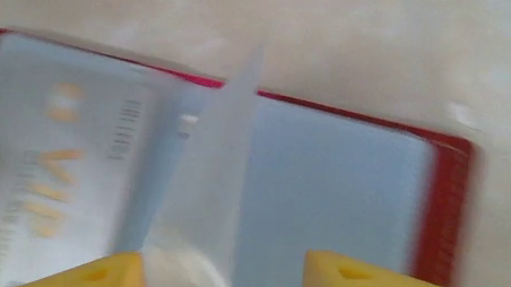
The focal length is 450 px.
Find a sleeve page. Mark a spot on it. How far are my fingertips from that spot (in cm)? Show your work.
Where the fingertips would meet: at (224, 273), depth ≈ 9.3 cm
Sleeve page: at (200, 191), depth ≈ 13.0 cm
Ahead = object depth - fingertip depth = 13.0 - 9.3 = 3.7 cm
Right of the fingertips ≈ -0.7 cm
Down from the fingertips ≈ -1.0 cm
Distance = √(ahead² + right² + down²) = √(3.7² + (-0.7)² + (-1.0)²) = 3.9 cm
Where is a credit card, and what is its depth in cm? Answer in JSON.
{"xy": [53, 181], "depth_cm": 13.4}
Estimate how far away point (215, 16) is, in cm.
14.7
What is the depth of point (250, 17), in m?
0.145
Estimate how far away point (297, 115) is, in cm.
13.4
